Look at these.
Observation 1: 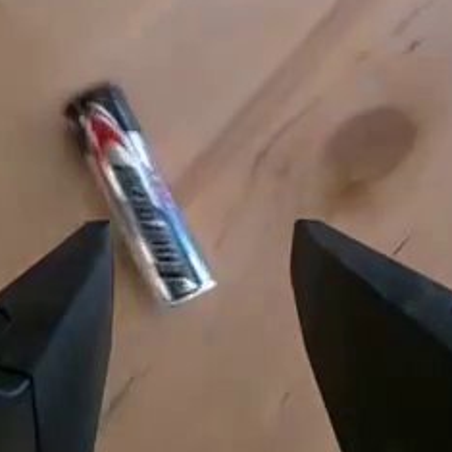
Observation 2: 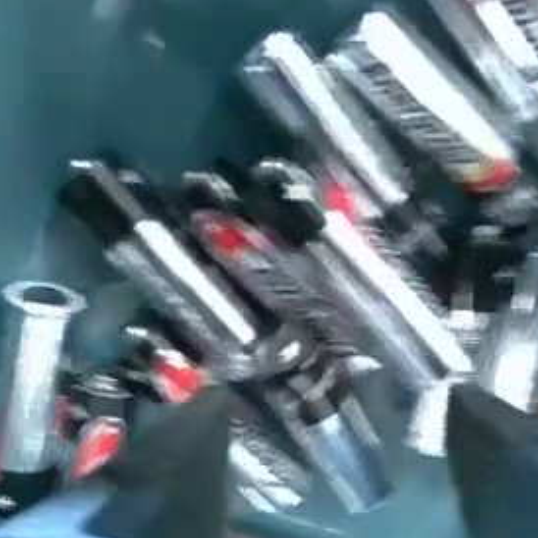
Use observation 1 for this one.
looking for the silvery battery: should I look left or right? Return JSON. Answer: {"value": "left"}
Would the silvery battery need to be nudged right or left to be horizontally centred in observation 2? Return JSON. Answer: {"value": "left"}
